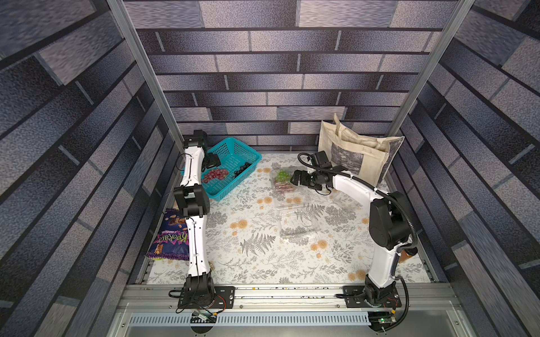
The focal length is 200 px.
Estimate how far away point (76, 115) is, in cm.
56.8
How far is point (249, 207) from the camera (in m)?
1.005
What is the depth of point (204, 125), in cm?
112.8
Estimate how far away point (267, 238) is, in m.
0.903
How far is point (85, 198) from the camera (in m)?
0.603
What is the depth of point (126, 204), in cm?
77.3
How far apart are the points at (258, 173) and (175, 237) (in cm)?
51.0
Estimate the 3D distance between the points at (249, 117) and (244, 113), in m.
0.037
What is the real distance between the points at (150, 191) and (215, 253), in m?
0.410
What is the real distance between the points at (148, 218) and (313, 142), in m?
0.947
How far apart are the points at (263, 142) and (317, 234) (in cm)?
60.8
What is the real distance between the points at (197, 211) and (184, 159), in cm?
66.2
